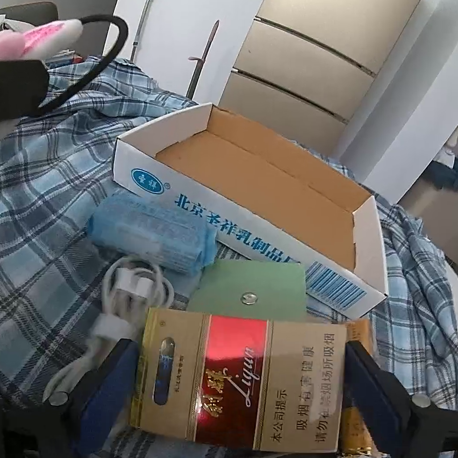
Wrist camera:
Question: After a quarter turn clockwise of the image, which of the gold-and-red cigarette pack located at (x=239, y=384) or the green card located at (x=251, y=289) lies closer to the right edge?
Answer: The green card.

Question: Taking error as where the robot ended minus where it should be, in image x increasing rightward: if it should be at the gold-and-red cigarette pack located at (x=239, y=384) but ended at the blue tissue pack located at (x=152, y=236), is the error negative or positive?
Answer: Negative.

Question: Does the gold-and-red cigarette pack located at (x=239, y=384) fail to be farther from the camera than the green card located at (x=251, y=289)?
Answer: Yes.

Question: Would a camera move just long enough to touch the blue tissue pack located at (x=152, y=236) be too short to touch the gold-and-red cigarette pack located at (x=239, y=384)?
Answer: No.

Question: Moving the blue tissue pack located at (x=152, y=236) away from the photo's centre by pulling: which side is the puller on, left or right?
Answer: Left.

